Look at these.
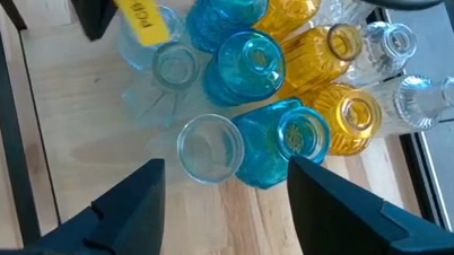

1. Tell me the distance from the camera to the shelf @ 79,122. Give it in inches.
13.9 in
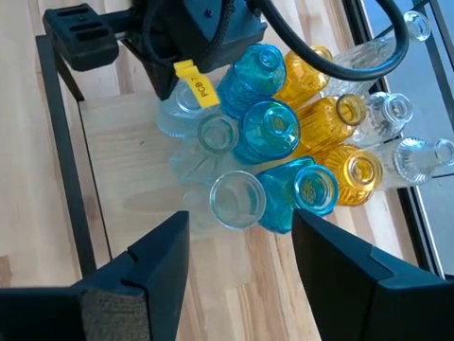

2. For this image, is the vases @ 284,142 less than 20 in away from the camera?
yep
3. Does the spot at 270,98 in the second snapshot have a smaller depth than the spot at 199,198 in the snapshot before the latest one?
yep
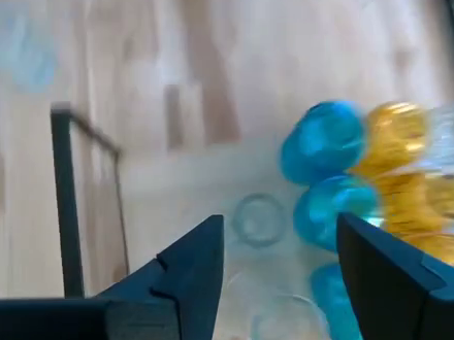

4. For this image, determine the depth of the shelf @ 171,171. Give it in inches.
14.0 in
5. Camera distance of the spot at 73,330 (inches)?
1.4 in
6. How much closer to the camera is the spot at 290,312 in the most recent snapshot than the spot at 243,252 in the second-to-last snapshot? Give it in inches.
9.2 in
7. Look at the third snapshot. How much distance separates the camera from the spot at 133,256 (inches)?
13.2 in
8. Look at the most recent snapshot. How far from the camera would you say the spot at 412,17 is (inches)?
18.2 in
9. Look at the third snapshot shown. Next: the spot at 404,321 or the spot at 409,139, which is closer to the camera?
the spot at 404,321
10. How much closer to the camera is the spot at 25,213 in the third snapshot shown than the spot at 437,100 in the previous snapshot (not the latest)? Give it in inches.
52.7 in
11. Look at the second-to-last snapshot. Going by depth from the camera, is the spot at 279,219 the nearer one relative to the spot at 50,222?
yep
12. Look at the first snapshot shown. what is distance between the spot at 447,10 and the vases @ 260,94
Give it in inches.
73.2 in
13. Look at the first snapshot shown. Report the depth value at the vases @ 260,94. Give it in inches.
13.0 in
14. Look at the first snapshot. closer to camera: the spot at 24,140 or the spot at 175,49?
the spot at 175,49
